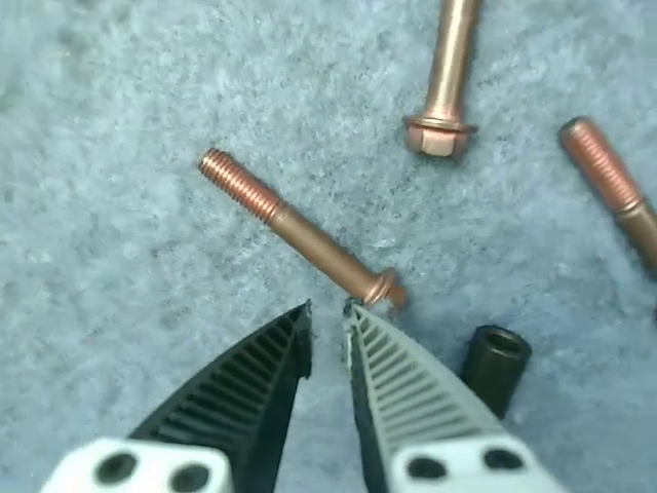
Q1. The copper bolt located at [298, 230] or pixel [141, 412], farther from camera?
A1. Probably pixel [141, 412].

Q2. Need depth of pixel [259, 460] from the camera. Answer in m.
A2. About 0.086 metres from the camera.

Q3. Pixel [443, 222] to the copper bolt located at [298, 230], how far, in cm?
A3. They're about 4.6 centimetres apart.

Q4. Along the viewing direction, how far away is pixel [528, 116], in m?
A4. 0.133 metres from the camera.

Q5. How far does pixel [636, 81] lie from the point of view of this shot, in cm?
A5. That's 12.8 centimetres.

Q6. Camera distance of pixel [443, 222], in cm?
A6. Roughly 14.6 centimetres from the viewpoint.

